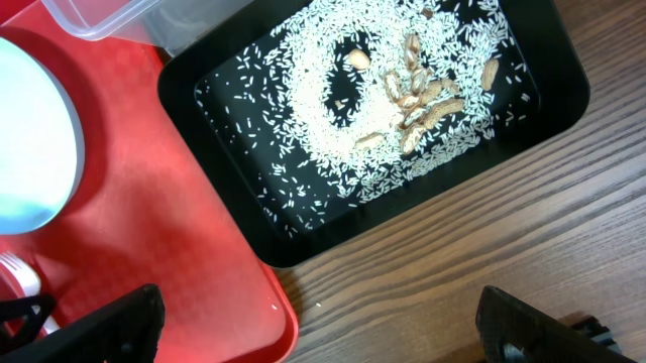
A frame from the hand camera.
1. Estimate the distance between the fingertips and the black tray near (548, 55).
Approximately 24.6cm
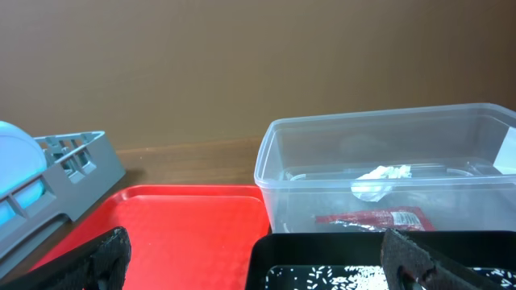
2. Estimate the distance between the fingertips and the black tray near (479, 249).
Approximately 28.2cm
